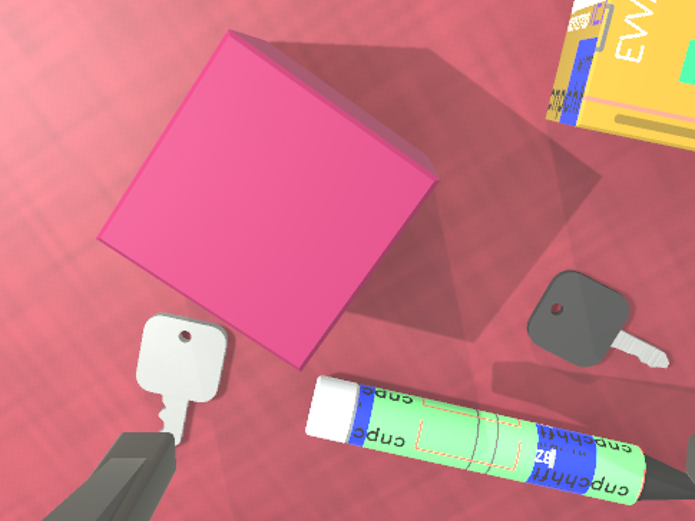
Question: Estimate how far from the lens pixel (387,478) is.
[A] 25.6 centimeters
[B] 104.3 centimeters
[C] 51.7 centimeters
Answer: [A] 25.6 centimeters

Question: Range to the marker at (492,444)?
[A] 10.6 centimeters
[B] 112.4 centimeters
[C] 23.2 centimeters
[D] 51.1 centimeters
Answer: [C] 23.2 centimeters

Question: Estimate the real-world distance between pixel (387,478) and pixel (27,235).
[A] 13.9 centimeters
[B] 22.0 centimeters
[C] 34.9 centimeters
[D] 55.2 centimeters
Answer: [A] 13.9 centimeters

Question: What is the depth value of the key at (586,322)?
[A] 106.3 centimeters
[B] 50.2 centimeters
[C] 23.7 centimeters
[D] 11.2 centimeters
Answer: [C] 23.7 centimeters

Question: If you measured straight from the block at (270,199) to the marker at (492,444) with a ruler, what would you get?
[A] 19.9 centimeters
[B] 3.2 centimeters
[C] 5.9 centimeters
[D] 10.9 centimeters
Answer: [D] 10.9 centimeters

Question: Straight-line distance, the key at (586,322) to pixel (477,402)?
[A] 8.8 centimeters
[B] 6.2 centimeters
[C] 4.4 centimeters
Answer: [C] 4.4 centimeters

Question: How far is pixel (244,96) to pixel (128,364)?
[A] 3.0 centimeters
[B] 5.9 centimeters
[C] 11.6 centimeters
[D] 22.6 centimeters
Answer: [C] 11.6 centimeters

